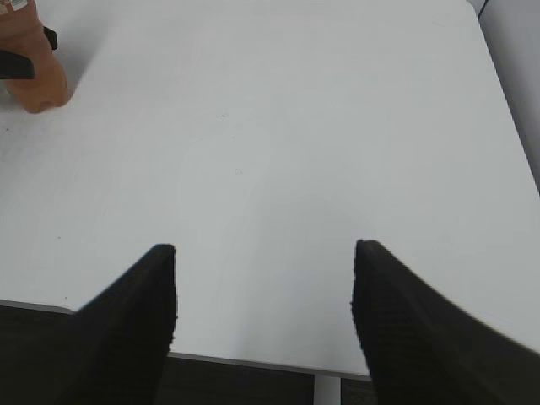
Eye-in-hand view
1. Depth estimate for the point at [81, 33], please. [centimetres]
56.0
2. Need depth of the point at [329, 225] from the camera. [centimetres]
41.7
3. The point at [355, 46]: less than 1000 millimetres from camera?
Yes.
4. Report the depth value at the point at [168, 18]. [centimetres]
59.2
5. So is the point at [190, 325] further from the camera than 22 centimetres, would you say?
Yes.
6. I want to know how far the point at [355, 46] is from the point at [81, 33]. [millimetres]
374
